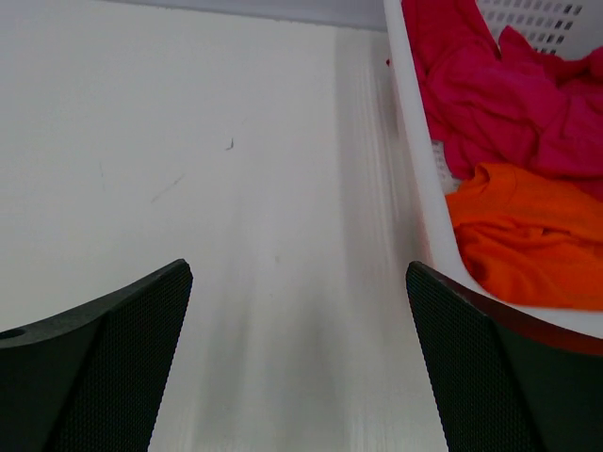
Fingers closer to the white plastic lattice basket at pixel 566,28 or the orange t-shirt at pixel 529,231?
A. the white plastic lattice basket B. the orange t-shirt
B
